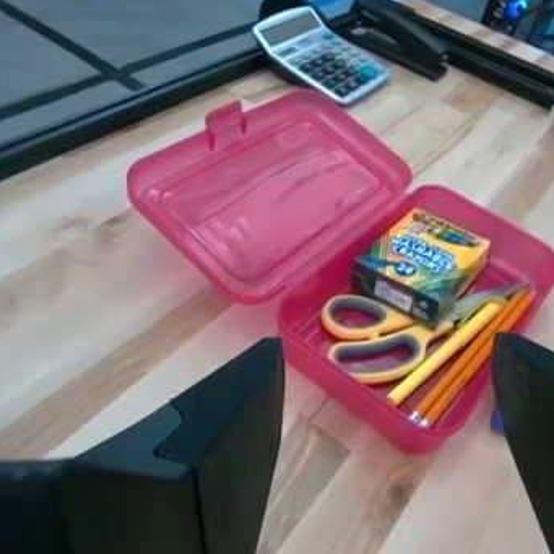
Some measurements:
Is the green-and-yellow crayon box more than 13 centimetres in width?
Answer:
No
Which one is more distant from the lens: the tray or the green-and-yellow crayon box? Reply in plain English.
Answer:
When the tray and the green-and-yellow crayon box are compared by camera distance, the farther is the green-and-yellow crayon box.
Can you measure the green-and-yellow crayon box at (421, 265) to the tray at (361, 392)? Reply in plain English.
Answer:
The estimated distance from the tray to the green-and-yellow crayon box is 11.3 centimetres.
